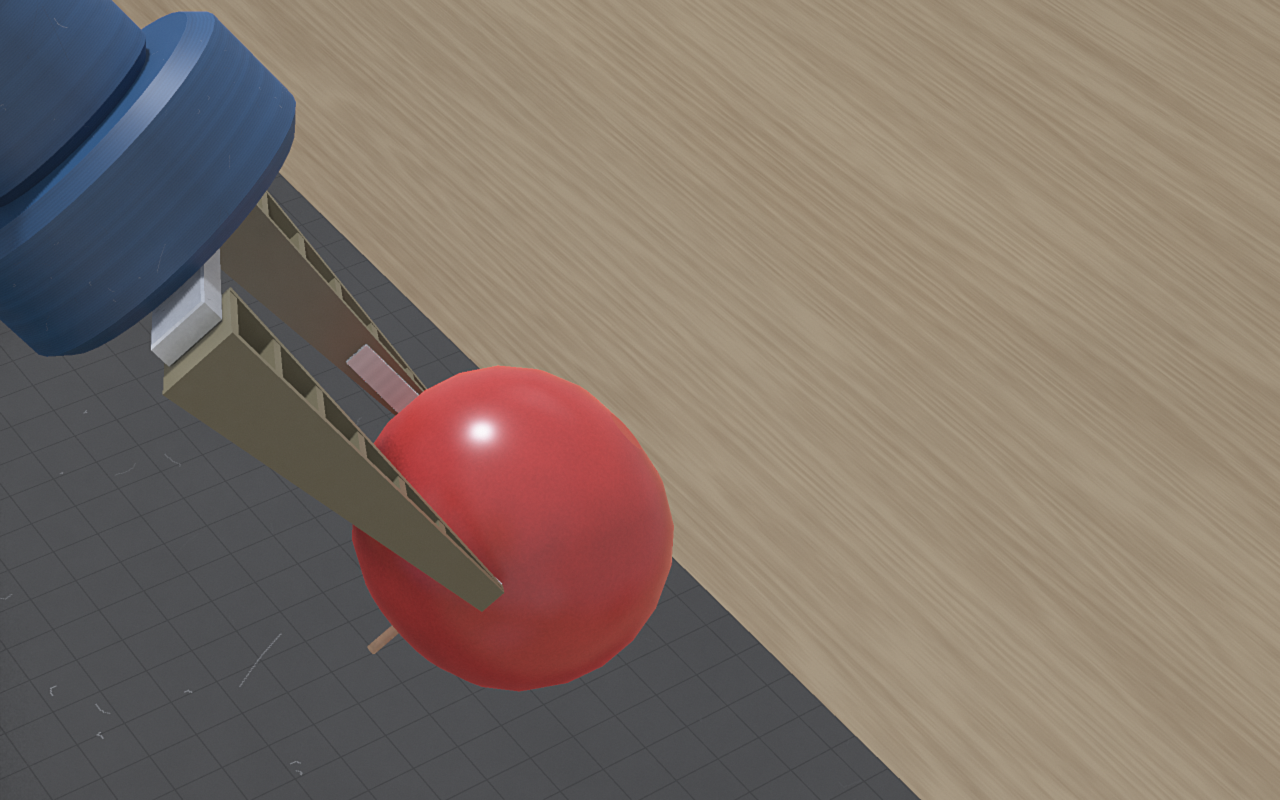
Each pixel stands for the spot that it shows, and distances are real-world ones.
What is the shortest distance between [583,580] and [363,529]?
0.057 m

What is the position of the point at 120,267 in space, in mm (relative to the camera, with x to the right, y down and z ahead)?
(-106, -27, 529)

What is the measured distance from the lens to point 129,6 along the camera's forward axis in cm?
282.3

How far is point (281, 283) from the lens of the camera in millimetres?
619

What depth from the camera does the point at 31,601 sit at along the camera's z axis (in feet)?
2.747

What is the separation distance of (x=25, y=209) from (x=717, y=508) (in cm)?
174.9

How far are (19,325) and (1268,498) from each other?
1897 millimetres

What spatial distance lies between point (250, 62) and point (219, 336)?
0.070 m

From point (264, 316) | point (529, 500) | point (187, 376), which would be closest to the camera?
point (187, 376)

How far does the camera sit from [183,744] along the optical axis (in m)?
0.795

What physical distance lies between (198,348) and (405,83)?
2.248 metres

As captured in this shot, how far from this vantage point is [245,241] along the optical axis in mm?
614

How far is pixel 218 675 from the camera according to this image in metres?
0.817

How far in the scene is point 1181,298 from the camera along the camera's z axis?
2.529 m

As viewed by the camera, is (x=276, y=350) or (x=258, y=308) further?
(x=258, y=308)

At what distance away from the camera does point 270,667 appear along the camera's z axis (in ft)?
2.694

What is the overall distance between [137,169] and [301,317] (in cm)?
10.5

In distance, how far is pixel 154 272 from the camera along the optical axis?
1.741 ft

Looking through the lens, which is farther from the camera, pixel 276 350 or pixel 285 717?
pixel 285 717

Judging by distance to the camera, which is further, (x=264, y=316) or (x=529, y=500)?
(x=264, y=316)

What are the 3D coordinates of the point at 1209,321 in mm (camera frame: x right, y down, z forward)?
(550, -76, 2504)

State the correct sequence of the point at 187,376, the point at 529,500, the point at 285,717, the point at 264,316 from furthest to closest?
the point at 264,316
the point at 285,717
the point at 529,500
the point at 187,376

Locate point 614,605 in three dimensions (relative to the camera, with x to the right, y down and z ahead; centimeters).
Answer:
(-0.6, 4.6, 58.6)
